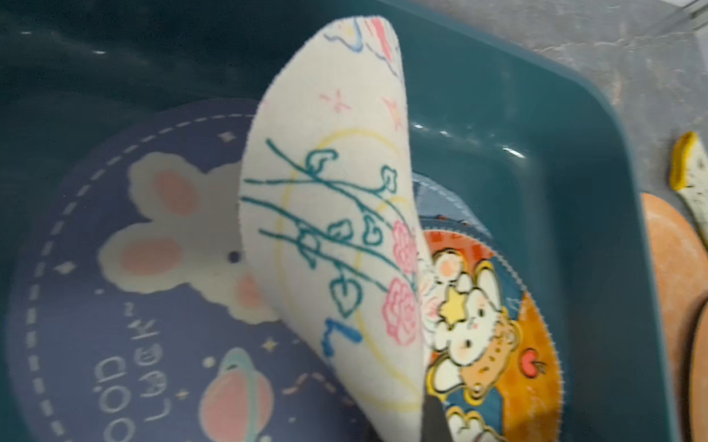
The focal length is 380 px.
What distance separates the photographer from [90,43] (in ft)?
0.591

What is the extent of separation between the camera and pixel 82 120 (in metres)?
0.177

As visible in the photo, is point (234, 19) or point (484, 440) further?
point (484, 440)

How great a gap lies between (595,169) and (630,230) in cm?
4.2

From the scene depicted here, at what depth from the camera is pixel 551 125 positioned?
0.782ft

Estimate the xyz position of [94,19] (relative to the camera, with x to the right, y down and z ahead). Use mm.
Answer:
(-109, -81, 173)

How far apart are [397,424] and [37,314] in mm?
154

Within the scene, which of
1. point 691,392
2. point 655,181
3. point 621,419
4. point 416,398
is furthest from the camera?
point 655,181

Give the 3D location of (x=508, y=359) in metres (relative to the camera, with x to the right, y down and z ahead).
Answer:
(0.097, 0.080, 0.232)

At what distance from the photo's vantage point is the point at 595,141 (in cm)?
22.8

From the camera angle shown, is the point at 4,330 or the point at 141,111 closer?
the point at 4,330

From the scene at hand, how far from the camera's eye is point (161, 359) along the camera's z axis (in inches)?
6.67

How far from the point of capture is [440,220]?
0.759ft

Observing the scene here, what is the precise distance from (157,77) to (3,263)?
9.2cm

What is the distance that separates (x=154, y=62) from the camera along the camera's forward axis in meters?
0.188

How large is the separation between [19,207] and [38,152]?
0.071ft

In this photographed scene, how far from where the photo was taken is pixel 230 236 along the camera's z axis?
0.181 meters

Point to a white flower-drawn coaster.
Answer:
(336, 221)
